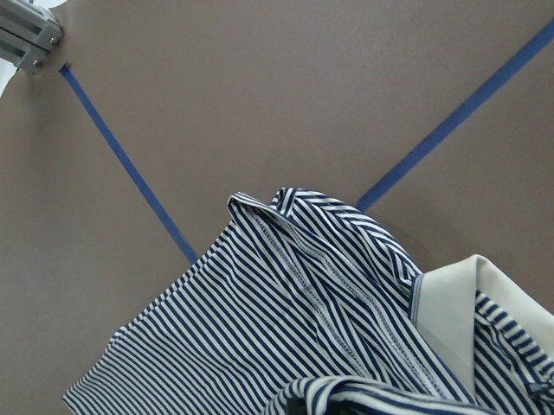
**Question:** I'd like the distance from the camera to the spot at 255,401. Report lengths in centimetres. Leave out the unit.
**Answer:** 30.6

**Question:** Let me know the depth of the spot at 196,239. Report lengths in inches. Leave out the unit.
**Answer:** 13.8

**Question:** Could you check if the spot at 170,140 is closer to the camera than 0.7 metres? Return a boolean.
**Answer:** true

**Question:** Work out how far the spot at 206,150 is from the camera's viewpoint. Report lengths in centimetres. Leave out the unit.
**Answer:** 36.0

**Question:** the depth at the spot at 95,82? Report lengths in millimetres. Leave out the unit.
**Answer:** 427

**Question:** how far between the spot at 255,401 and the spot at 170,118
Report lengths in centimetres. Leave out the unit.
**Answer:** 25.9

